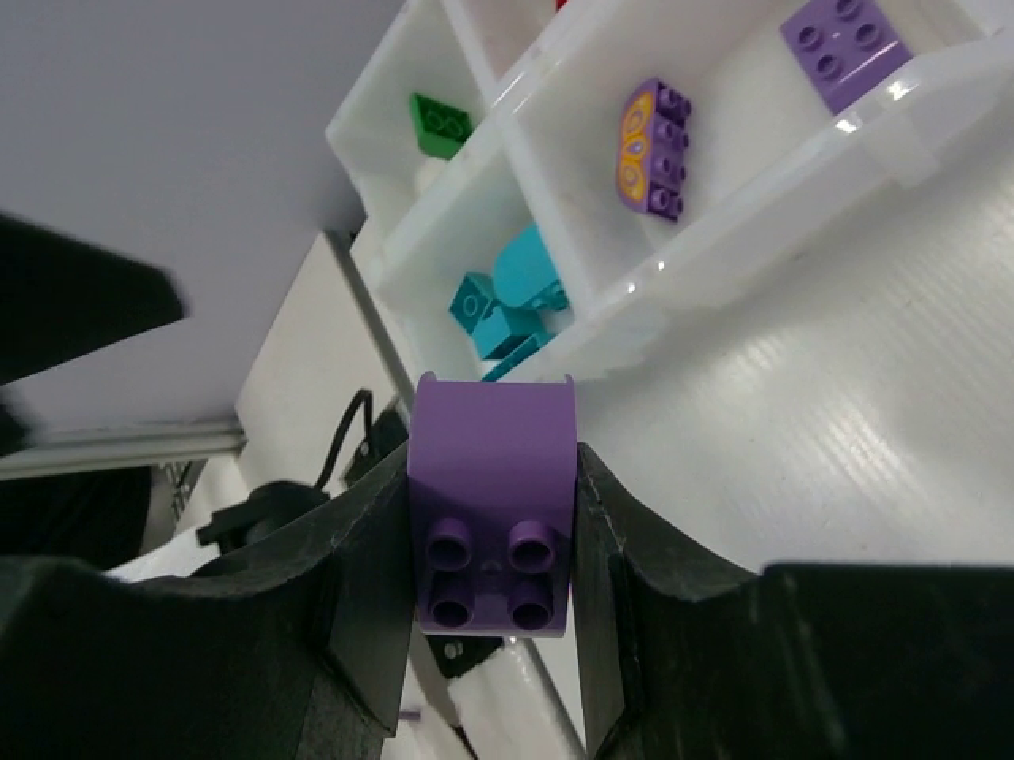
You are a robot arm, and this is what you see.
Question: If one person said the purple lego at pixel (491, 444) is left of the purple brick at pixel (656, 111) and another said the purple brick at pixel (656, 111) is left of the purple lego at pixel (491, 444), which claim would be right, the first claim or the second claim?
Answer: the first claim

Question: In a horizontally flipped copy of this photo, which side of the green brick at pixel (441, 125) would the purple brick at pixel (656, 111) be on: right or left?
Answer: left

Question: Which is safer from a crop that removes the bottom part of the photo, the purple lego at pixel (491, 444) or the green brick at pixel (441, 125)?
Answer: the green brick

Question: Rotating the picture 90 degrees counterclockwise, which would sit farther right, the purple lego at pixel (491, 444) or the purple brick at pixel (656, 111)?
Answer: the purple lego

